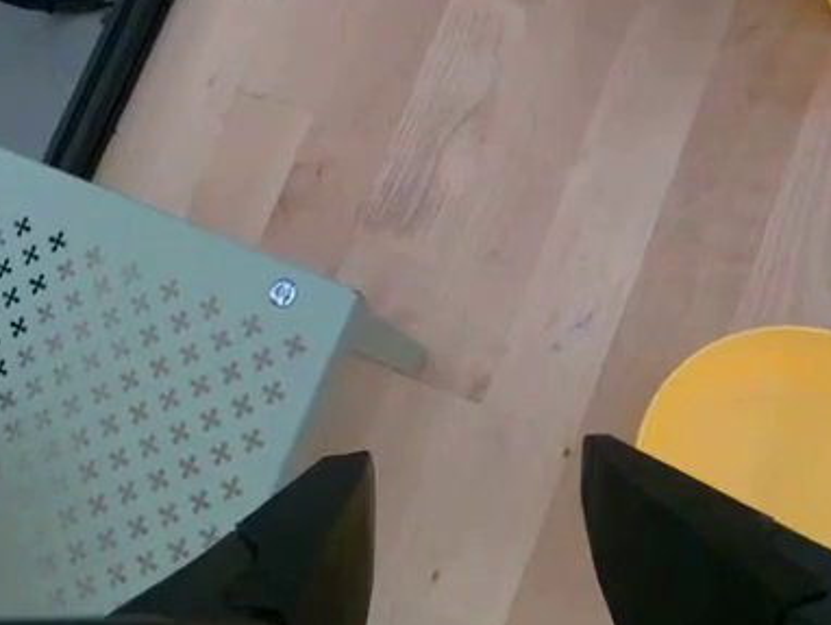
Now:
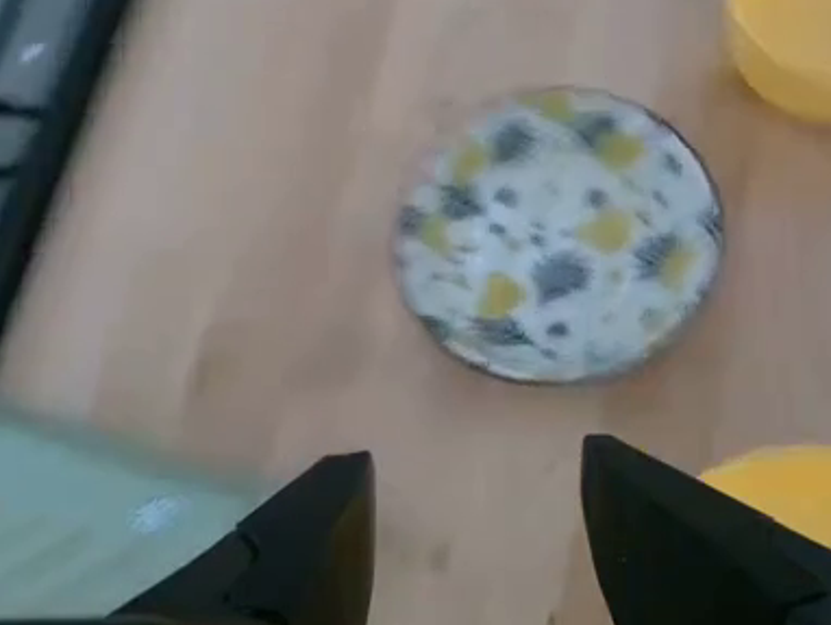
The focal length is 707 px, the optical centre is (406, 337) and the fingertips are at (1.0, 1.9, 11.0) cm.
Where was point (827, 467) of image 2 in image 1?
[817, 349]
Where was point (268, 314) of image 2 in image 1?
[347, 162]
